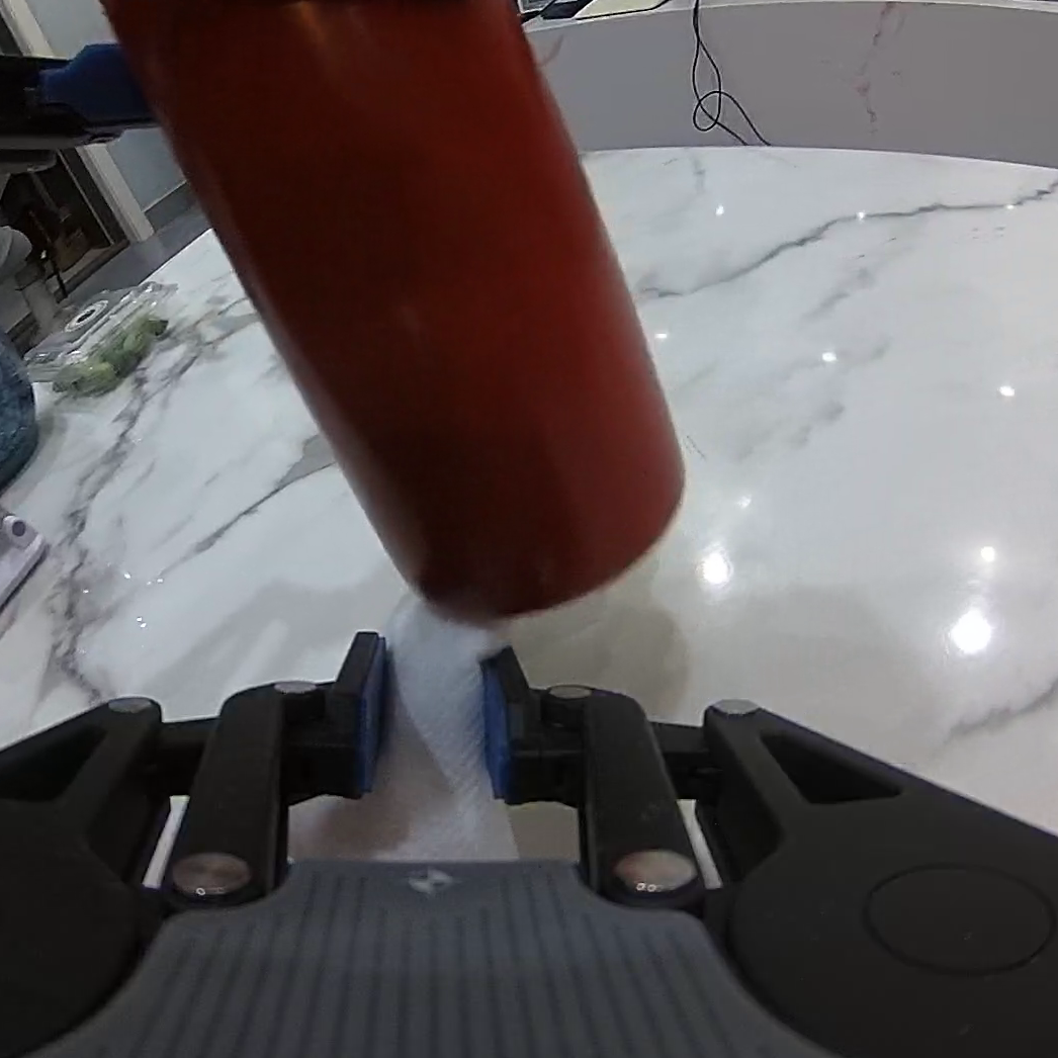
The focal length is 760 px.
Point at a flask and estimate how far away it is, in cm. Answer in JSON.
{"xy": [409, 278], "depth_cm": 10.8}
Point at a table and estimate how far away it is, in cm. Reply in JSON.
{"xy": [955, 359], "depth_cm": 22.7}
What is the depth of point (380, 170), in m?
0.100
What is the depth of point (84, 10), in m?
2.061
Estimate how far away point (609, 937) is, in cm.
4.9
